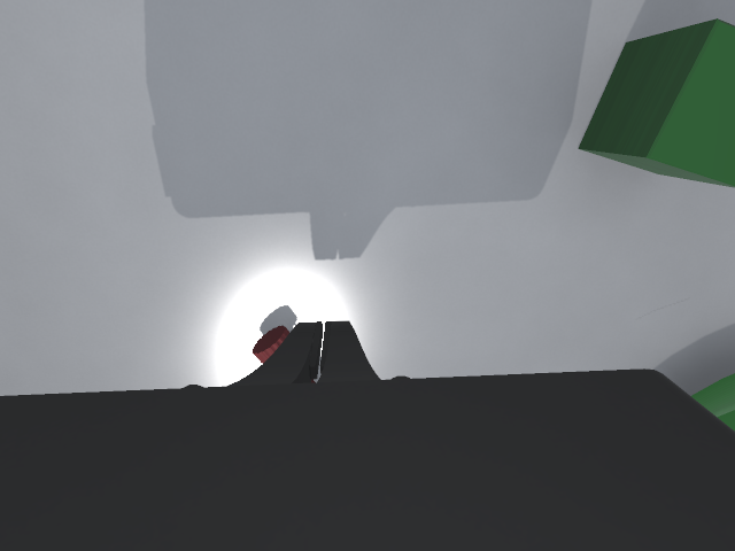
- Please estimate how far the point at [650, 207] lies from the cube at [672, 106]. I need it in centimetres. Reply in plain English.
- Going straight from the point at [650, 207] to the cube at [672, 106] covers 5.3 cm.
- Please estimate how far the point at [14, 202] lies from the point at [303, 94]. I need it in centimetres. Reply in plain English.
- Going straight from the point at [14, 202] to the point at [303, 94] covers 9.7 cm.
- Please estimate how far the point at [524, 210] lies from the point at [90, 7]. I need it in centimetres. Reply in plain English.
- Going straight from the point at [524, 210] to the point at [90, 7] covers 14.2 cm.
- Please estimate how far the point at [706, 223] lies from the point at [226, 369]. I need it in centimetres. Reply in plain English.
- Going straight from the point at [706, 223] to the point at [226, 369] covers 18.8 cm.
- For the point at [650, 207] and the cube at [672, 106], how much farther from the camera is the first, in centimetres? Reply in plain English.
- The point at [650, 207] is more remote from the camera than the cube at [672, 106] by 4.3 cm.
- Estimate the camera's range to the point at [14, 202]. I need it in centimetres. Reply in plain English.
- Measured from the camera, the point at [14, 202] is 12.2 cm away.
